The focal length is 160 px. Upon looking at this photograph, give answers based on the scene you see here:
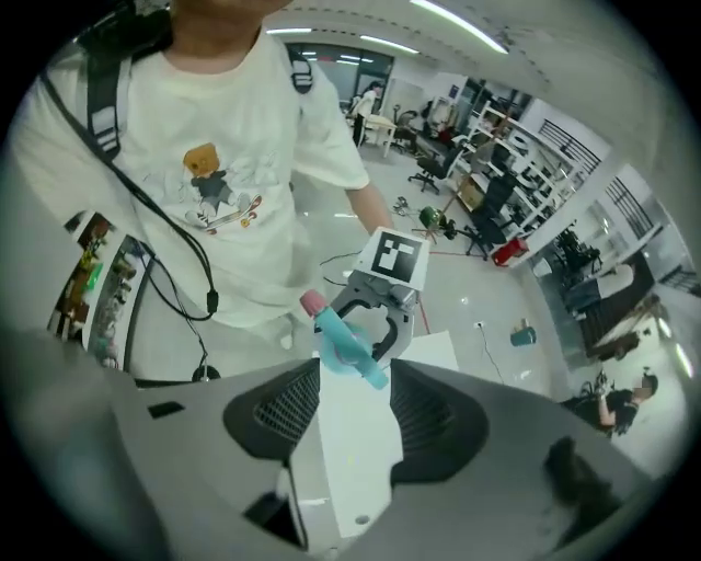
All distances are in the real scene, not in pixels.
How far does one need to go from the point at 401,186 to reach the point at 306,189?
174.2 centimetres

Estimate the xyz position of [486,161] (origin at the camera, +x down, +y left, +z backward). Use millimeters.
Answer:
(-1087, -1199, -1057)

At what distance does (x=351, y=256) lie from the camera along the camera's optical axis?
179.2 cm

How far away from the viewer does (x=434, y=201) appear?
280.4 centimetres

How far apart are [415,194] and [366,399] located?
3.224 meters

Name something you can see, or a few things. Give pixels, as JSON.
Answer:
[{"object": "bottle", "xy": [345, 343]}]

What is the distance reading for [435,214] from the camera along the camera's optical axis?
7.207ft

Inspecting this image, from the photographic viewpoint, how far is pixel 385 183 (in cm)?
272.6

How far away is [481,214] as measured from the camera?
2059 mm

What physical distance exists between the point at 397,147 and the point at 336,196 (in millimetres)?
3429

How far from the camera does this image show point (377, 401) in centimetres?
53.1

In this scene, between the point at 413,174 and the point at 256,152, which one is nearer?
the point at 256,152

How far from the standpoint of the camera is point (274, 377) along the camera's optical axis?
0.073 meters

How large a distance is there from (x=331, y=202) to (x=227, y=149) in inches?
89.44

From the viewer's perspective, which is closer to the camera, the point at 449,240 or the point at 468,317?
the point at 468,317

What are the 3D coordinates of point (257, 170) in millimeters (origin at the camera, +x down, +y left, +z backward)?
(-158, 138, -189)

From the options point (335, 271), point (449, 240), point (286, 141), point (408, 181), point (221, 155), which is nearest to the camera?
point (221, 155)

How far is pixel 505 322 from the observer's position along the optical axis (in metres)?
1.837
